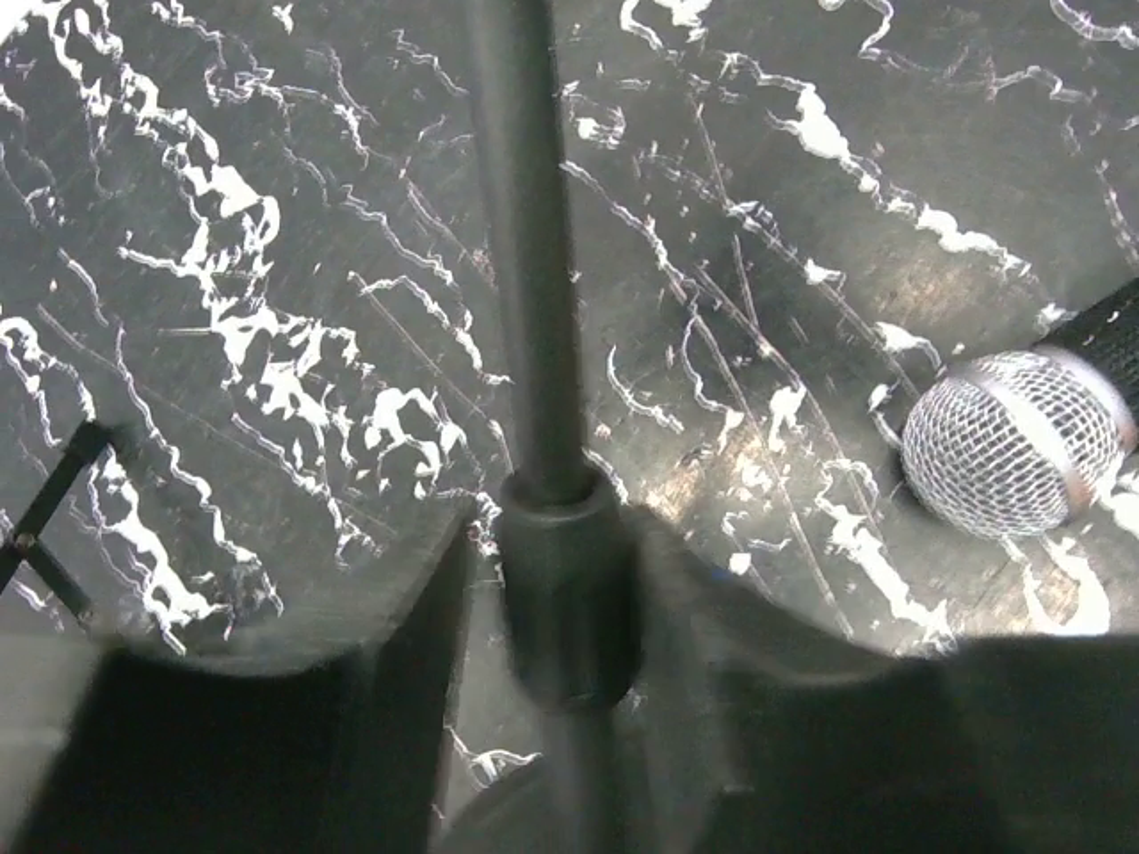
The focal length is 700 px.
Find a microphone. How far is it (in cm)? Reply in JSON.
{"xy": [1018, 436], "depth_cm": 17.3}
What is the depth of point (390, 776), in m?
0.076
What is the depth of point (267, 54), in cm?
31.9
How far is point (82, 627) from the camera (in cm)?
31.3
